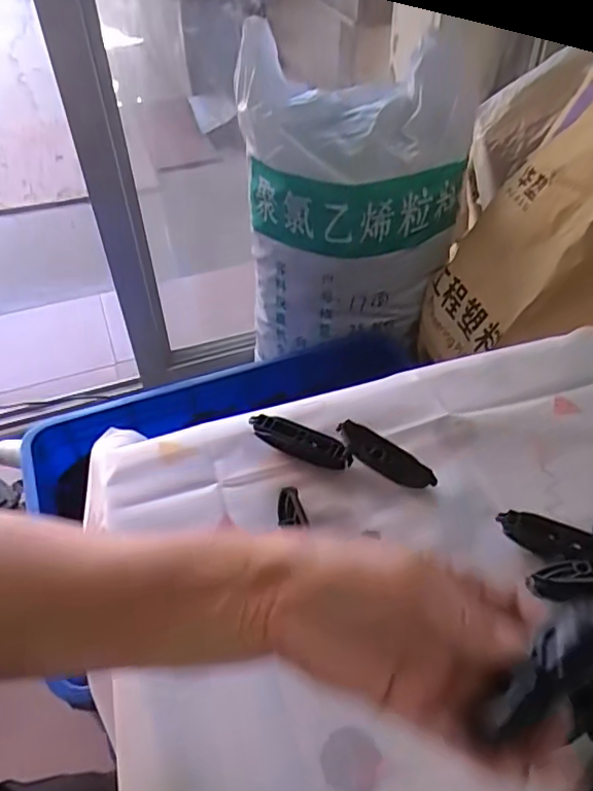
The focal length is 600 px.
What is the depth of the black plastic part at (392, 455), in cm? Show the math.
Opposite edges: (337, 427), (434, 487)
Physical size ≈ 8.4 cm
Apparent size = √((434 − 337)² + (487 − 427)²) = 114 px
Depth = focal length × physical size / apparent size = 600 × 8.4 / 114 = 44.2 cm
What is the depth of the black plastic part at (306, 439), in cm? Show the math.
Opposite edges: (248, 422), (351, 462)
Physical size ≈ 8.3 cm
Apparent size = √((351 − 248)² + (462 − 422)²) = 110 px
Depth = focal length × physical size / apparent size = 600 × 8.3 / 110 = 45.3 cm
